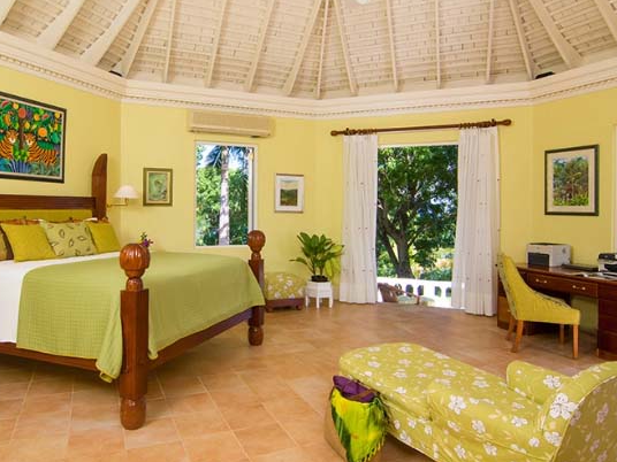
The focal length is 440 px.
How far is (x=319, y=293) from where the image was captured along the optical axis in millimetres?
6639

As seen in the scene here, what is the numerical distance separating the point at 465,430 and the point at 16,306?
10.3 feet

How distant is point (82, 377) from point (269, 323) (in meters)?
2.43

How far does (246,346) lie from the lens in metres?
4.69

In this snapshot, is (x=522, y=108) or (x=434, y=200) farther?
(x=434, y=200)

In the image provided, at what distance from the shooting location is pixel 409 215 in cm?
897

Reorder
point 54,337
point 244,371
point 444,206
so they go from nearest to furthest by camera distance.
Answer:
point 54,337 < point 244,371 < point 444,206

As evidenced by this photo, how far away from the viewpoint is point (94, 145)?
210 inches

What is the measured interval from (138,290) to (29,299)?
103 cm

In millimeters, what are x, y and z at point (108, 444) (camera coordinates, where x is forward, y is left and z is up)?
(2692, 1244, -1322)

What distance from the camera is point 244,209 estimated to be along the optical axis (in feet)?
22.4

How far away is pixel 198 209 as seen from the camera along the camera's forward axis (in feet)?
21.3

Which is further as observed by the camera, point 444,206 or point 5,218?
point 444,206

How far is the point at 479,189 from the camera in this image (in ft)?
20.8

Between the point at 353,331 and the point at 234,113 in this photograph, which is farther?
the point at 234,113

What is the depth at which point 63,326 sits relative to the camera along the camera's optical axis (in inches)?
117

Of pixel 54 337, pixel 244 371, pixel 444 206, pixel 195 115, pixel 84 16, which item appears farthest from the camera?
pixel 444 206

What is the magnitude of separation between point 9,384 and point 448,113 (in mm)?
6242

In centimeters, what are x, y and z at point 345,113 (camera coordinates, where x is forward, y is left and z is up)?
(695, -59, 190)

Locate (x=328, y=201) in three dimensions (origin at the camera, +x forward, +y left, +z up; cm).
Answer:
(712, -31, 49)

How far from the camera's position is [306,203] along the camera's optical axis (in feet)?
23.3

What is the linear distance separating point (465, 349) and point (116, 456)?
140 inches

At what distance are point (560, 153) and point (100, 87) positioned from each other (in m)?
6.01
